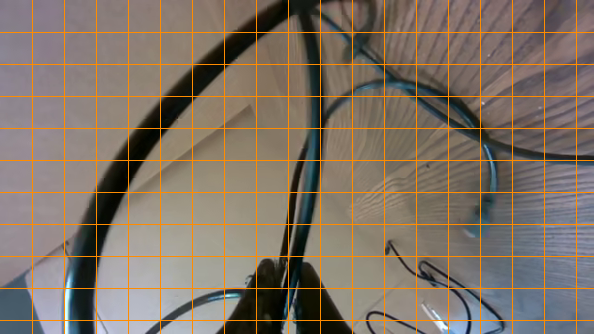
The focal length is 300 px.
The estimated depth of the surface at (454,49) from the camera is 147 mm.
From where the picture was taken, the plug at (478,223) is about 247 mm away.
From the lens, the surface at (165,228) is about 816 mm away.
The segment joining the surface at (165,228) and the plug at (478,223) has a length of 769 mm.
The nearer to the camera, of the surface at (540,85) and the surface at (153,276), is the surface at (540,85).
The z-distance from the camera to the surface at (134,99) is 519 mm.
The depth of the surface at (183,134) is 712 mm.
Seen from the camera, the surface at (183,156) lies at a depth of 848 mm.
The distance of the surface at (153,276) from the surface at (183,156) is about 331 mm.
